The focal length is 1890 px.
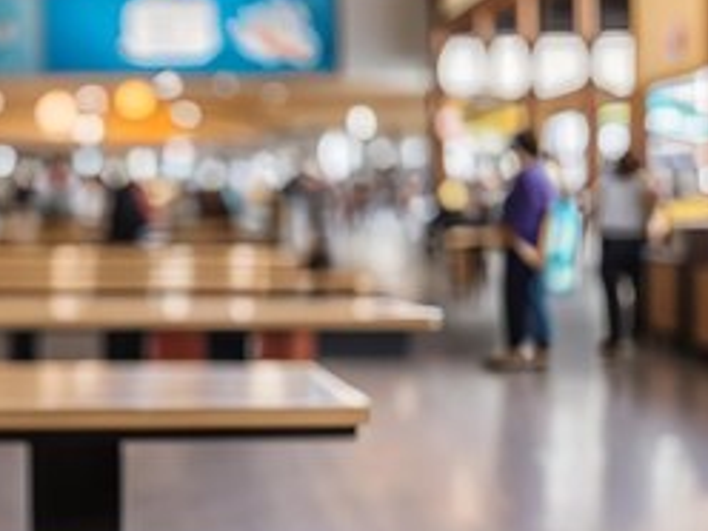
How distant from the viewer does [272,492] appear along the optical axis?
6.89m

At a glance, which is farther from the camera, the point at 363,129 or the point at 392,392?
the point at 363,129

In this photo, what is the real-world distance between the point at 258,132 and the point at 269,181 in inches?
209

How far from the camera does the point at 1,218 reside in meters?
30.6

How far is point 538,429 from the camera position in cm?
881

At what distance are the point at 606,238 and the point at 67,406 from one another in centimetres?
1010

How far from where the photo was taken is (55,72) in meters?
21.7

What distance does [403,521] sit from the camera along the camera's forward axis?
246 inches

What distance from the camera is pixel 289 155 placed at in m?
44.6

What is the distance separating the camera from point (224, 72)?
71.6 ft

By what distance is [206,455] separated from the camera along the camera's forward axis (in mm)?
7837

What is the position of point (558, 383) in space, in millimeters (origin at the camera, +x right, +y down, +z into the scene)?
(1173, 686, 11048)

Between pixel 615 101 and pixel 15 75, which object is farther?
pixel 15 75

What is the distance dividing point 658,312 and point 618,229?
66cm

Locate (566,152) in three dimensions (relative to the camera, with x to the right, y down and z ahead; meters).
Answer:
(2.10, -1.12, 19.12)

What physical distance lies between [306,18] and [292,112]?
24.5 feet

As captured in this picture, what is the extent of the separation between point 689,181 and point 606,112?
94 cm

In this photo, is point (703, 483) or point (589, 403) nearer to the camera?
point (703, 483)

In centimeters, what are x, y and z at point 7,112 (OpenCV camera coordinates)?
(-527, -233, 2857)

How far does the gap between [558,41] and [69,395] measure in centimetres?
1495

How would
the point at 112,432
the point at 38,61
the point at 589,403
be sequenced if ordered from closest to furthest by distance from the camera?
the point at 112,432
the point at 589,403
the point at 38,61

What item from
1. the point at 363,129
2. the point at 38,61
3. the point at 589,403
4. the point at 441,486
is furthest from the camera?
the point at 363,129

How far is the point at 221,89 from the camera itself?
82.8 feet
